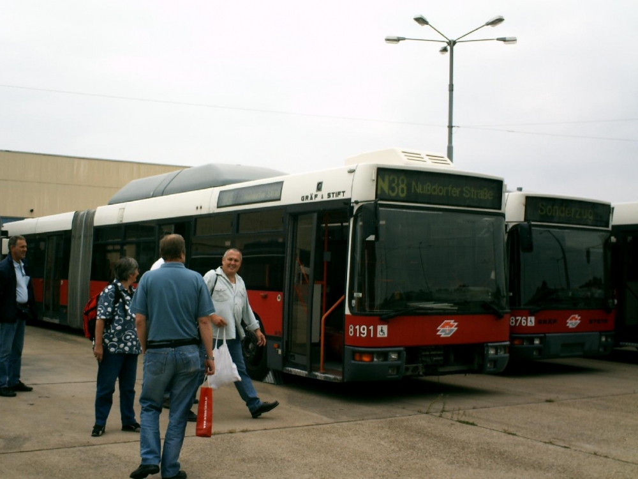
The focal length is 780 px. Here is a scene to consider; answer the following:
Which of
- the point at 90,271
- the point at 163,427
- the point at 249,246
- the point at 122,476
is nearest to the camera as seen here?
the point at 122,476

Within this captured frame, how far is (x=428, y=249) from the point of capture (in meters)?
9.45

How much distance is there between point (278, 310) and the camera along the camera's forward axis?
34.4 ft

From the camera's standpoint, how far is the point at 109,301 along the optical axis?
283 inches

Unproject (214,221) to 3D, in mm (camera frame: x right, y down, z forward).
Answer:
(-1647, -287, 12336)

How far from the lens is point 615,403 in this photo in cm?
977

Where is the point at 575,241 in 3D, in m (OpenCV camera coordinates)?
(4.13, 0.04, 12.58)

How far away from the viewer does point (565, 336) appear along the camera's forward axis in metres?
12.2

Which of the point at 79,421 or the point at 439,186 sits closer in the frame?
the point at 79,421

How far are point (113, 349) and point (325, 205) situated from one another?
3553 millimetres

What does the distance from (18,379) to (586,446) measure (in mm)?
6407

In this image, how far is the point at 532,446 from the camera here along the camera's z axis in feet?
23.4

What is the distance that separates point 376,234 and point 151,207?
7152 millimetres

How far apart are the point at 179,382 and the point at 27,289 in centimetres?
438

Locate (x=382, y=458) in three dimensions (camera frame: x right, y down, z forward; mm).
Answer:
(531, 1827, 6531)

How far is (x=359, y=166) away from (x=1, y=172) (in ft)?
119

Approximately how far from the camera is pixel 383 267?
9.10m

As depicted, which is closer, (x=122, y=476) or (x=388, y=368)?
(x=122, y=476)

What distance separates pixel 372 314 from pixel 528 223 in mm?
3460

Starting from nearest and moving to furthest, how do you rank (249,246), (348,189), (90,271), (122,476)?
(122,476)
(348,189)
(249,246)
(90,271)

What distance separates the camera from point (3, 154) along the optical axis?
1630 inches

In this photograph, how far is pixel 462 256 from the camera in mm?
9719

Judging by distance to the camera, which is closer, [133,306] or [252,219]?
[133,306]
